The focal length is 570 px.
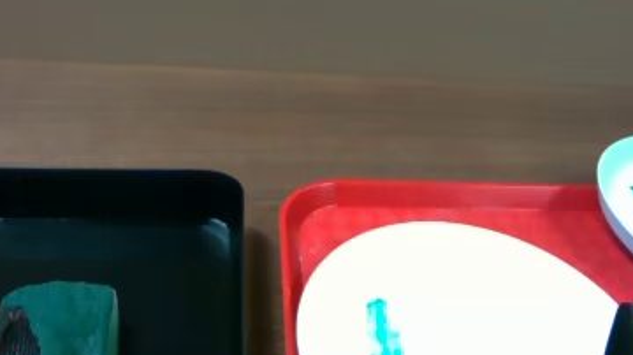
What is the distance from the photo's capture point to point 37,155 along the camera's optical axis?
0.439m

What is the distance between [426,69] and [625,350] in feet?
1.842

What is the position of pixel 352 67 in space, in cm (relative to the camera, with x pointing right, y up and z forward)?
(4.0, 12.1, 61.8)

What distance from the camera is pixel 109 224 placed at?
14.61 inches

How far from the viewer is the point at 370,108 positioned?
55.7 centimetres

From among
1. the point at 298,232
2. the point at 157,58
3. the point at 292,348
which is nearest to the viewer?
the point at 292,348

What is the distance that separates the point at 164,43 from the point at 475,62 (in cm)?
33.8

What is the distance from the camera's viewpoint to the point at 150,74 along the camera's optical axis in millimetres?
574

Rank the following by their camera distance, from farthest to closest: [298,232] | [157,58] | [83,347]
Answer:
1. [157,58]
2. [298,232]
3. [83,347]

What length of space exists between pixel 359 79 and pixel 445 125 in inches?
4.57

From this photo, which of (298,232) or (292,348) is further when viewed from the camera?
(298,232)

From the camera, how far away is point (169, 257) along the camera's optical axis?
35.4cm

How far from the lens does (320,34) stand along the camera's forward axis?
1.942 ft

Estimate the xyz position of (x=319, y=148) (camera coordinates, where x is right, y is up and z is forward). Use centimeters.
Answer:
(0.2, 2.5, 48.5)

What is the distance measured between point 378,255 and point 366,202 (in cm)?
7.3

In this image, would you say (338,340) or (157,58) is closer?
(338,340)

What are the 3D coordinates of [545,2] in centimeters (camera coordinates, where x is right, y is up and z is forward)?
(24.7, 18.8, 59.6)

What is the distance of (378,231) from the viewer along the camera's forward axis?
355 millimetres

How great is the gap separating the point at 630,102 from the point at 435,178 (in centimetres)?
31.3

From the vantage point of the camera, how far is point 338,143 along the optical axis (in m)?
0.494

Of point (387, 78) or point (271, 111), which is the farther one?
point (387, 78)

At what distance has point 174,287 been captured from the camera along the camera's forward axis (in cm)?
33.6

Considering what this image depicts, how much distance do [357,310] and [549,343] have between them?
108 millimetres
